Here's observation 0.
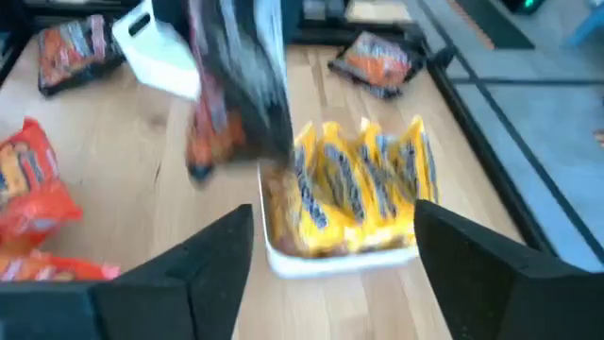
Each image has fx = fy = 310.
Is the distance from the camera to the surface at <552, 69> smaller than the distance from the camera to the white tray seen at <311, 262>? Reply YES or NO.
NO
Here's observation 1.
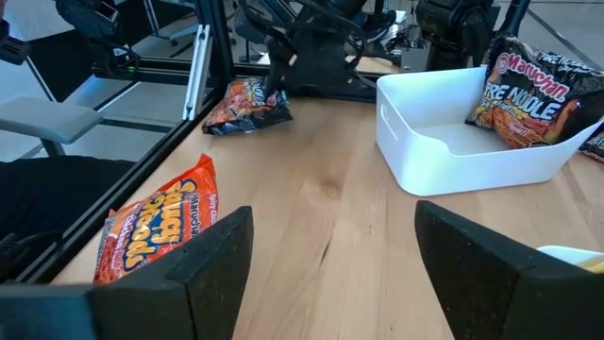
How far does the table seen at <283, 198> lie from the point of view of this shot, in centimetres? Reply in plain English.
About 33.3 cm from the camera.
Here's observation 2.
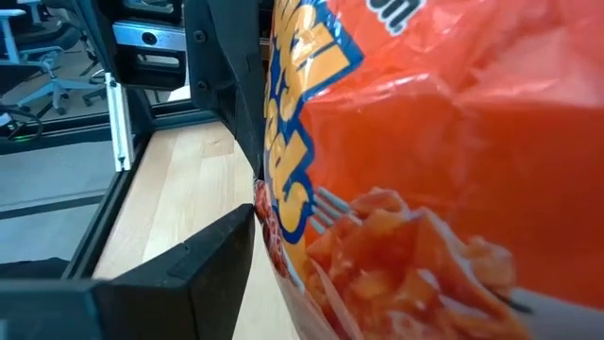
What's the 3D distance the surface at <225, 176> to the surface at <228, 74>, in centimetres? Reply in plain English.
That's roughly 28.3 cm.
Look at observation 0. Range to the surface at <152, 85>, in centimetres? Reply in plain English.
Somewhere near 47.8 cm.
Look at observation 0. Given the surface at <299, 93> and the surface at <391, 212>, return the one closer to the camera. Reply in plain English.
The nearer one is the surface at <391, 212>.
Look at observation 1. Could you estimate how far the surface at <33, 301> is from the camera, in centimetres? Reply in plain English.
It's about 3.4 cm away.
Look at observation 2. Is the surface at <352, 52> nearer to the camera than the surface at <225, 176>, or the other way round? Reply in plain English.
Pretty sure it's the surface at <352, 52>.
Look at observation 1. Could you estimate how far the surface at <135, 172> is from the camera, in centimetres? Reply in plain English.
37.2 cm, roughly.
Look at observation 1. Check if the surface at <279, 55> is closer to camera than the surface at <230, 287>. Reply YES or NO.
NO
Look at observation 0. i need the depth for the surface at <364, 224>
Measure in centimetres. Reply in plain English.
27.6 cm from the camera.
